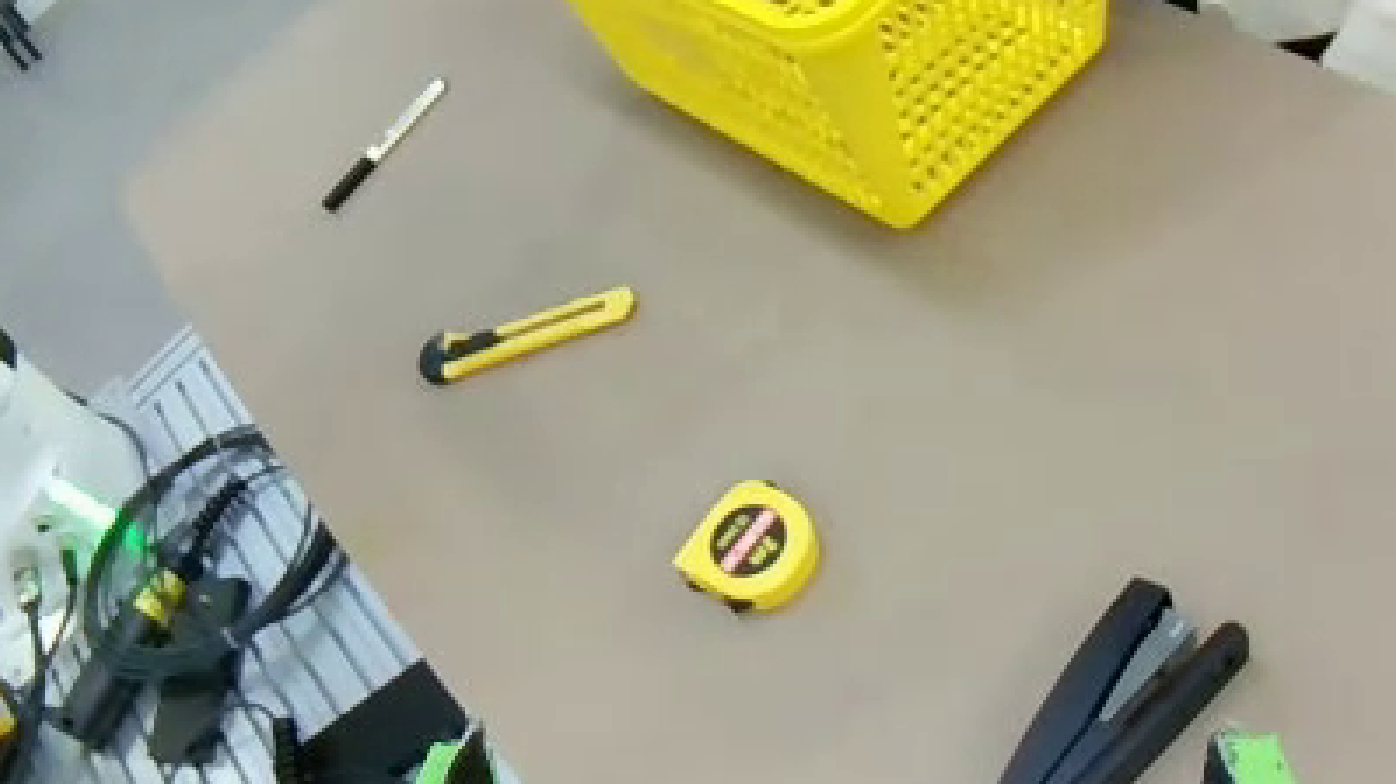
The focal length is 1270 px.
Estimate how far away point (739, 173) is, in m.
0.791
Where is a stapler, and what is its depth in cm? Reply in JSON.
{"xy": [1142, 673], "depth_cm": 51.3}
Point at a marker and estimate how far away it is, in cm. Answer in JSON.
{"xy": [372, 155], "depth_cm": 92.1}
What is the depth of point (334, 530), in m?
0.717
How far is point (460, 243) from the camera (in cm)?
83.3
